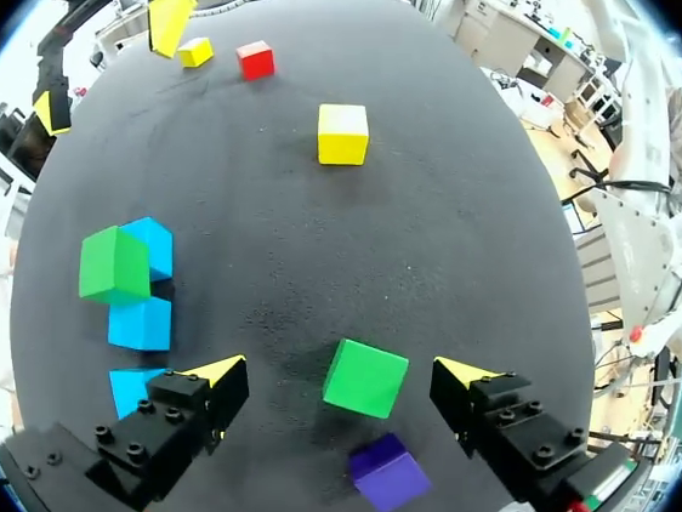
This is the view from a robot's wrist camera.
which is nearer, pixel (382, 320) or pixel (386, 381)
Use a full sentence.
Of pixel (386, 381) and pixel (382, 320), the one nearer the lens is pixel (386, 381).
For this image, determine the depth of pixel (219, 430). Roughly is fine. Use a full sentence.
The photo places pixel (219, 430) at a depth of 3 inches.
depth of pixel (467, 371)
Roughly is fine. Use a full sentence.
The estimated depth of pixel (467, 371) from the camera is 3 inches.
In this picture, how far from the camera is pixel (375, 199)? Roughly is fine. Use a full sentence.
Pixel (375, 199) appears at a camera distance of 6 inches.
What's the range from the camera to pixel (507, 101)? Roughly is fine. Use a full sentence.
The depth of pixel (507, 101) is 48 inches.
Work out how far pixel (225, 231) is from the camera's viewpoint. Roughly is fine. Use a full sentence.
Pixel (225, 231) lies at roughly 6 inches from the camera.
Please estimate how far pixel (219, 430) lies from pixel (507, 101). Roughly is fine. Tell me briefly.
Straight-line distance, pixel (219, 430) to pixel (507, 101): 79 inches.
